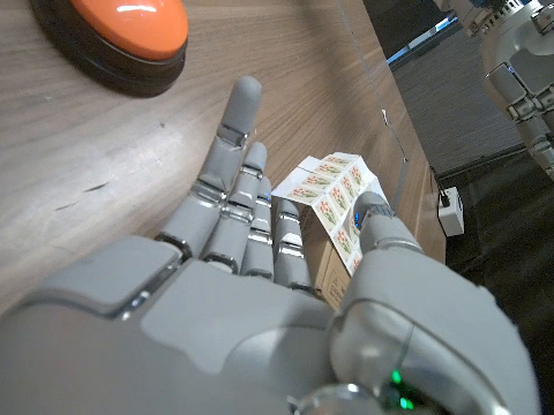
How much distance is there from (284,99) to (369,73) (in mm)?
367

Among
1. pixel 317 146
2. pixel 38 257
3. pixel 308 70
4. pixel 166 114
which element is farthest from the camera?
pixel 308 70

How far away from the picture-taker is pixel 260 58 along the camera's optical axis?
299 mm

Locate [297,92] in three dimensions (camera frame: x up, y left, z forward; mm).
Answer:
(137, -27, 337)

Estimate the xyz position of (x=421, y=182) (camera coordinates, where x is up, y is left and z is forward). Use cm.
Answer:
(6.1, -38.7, 67.6)

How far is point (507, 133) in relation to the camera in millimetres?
1483

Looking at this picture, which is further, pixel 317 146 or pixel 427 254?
pixel 427 254

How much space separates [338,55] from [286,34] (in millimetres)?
159

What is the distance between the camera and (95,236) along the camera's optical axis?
145 millimetres

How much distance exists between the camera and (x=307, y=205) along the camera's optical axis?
0.182m

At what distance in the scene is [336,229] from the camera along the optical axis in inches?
7.55

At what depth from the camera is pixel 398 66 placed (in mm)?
1677

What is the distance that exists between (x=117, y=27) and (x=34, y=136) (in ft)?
0.234

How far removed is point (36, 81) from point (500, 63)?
43.5cm

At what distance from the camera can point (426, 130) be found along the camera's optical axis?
1.705 m

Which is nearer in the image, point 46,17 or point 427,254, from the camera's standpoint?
point 46,17

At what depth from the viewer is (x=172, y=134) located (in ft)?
0.642

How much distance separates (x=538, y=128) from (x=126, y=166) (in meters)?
0.439

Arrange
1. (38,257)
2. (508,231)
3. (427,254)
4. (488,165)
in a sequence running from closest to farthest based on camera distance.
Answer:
(38,257), (427,254), (508,231), (488,165)

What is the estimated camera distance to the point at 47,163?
14.0 cm

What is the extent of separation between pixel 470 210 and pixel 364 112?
517 millimetres

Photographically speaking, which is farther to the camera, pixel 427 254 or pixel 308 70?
pixel 427 254

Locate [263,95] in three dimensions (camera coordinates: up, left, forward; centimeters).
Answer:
(11.3, 1.4, 28.5)
